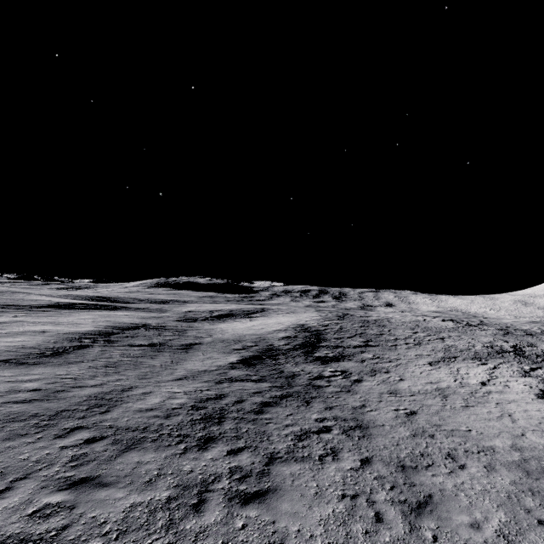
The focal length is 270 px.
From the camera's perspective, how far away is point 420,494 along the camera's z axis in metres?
7.27

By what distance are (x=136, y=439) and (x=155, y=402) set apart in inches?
116

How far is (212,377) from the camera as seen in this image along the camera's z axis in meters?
15.4

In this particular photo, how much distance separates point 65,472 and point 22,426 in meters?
3.22

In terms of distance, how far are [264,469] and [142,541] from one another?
3.42m

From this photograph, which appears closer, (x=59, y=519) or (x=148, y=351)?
(x=59, y=519)

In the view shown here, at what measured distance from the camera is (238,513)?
233 inches

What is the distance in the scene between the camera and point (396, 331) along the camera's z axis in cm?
3341

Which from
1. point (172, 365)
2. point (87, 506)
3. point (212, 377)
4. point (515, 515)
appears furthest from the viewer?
point (172, 365)

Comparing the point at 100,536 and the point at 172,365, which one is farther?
the point at 172,365

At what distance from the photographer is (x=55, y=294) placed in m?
63.2

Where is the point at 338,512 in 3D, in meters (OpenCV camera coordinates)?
(1.54, 5.56, 6.27)

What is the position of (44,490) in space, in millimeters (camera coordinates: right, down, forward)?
(-4950, 4747, 5922)

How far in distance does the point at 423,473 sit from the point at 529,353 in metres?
26.4

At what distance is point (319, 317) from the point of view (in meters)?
43.1

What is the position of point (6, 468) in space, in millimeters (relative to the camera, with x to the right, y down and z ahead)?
(-6306, 4671, 6457)

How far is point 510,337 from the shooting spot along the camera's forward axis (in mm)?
33000

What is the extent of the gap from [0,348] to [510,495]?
24457 millimetres

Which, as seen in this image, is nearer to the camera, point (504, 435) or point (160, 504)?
point (160, 504)

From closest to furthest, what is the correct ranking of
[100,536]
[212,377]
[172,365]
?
[100,536], [212,377], [172,365]

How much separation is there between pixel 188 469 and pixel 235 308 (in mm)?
45334

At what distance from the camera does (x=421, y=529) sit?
6.06m

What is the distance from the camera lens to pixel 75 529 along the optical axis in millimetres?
5070
